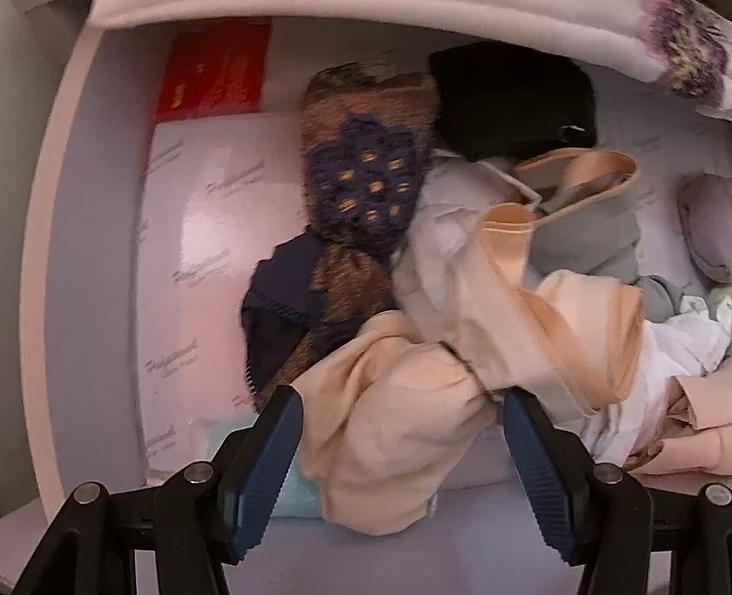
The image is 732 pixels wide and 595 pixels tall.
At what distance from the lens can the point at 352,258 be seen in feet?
0.62

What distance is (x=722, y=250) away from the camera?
0.707 feet

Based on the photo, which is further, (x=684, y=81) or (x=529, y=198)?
(x=529, y=198)

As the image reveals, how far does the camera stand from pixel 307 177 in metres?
0.19

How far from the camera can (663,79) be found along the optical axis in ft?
0.45

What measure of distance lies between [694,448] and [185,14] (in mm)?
316

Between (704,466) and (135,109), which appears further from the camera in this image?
(135,109)

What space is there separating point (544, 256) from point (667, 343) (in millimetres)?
91

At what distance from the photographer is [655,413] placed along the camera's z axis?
17.3cm

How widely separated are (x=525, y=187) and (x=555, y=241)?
41mm

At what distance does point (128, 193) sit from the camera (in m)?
0.22

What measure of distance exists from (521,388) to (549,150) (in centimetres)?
15.5

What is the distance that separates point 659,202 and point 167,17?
0.34 meters

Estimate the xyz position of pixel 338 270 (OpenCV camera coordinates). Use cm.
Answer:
(-1.3, -1.2, 18.9)

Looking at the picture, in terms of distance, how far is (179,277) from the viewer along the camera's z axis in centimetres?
22.7

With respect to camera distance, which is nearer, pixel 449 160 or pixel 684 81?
pixel 684 81

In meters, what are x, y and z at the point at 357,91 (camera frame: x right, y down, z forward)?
(-0.006, -0.103, 0.185)

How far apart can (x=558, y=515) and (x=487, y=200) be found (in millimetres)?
200

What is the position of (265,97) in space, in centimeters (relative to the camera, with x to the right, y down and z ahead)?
(-7.0, -13.1, 24.3)

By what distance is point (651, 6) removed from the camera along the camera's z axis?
0.382ft

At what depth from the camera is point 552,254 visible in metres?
0.20
